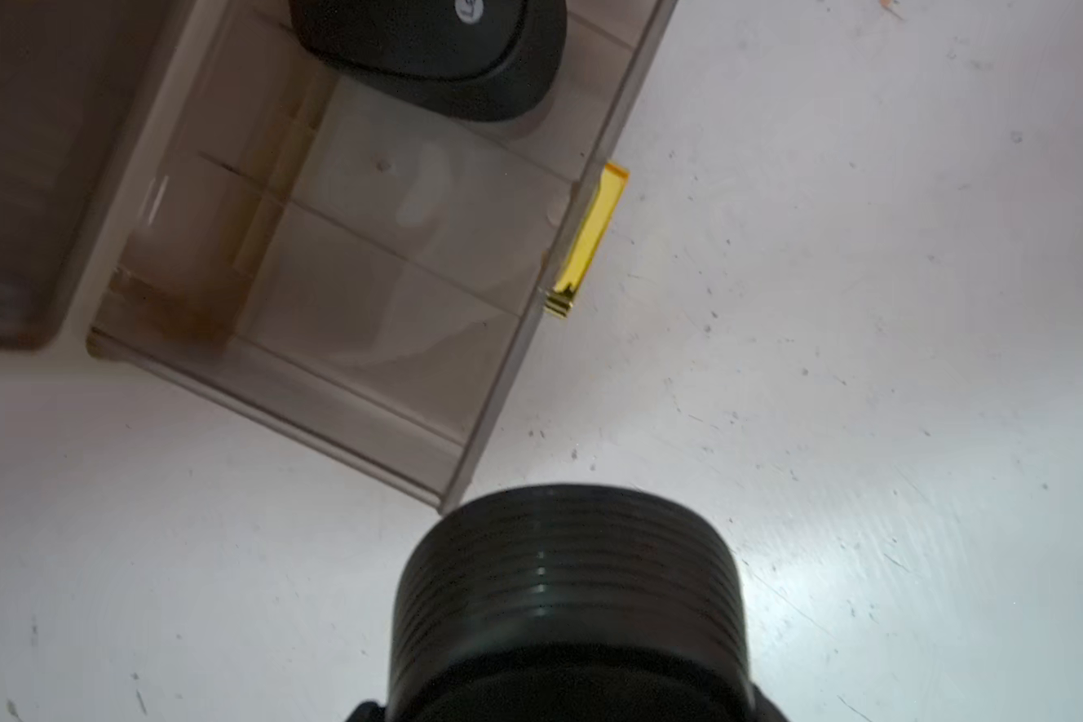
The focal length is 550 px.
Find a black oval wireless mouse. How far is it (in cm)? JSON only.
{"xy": [441, 20], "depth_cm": 18.9}
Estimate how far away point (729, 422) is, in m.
0.23
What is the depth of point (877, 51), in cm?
22.7
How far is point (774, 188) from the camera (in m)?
0.23
